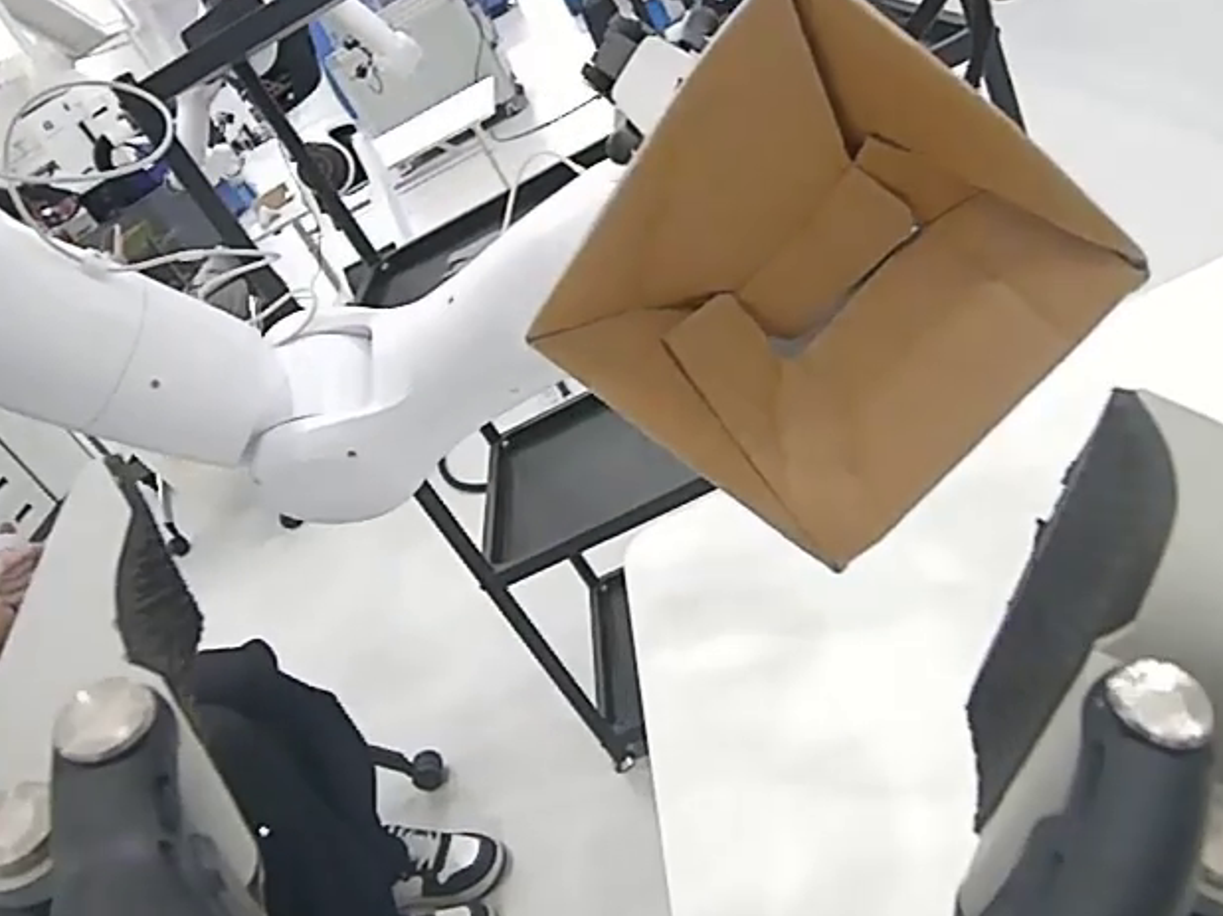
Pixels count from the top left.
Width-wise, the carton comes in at 0.086 metres.
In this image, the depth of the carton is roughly 0.198 metres.
